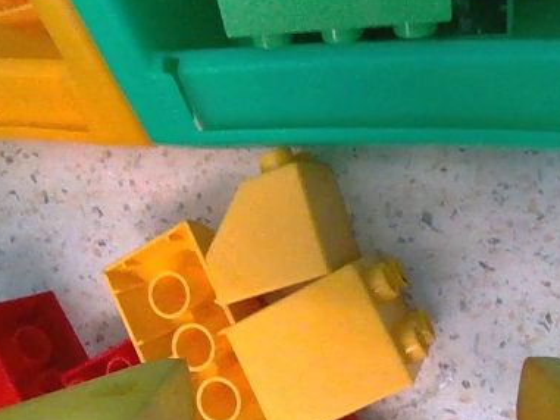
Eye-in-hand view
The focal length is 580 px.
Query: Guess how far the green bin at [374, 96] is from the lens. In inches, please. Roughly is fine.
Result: The camera is 5 in from the green bin at [374, 96].
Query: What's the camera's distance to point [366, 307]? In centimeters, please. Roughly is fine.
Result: It's about 14 cm away.
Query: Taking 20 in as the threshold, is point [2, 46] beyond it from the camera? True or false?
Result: false
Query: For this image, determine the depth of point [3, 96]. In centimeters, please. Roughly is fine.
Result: Approximately 16 cm.
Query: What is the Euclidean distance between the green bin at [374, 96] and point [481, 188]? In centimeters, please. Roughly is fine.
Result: Around 5 cm, point to point.
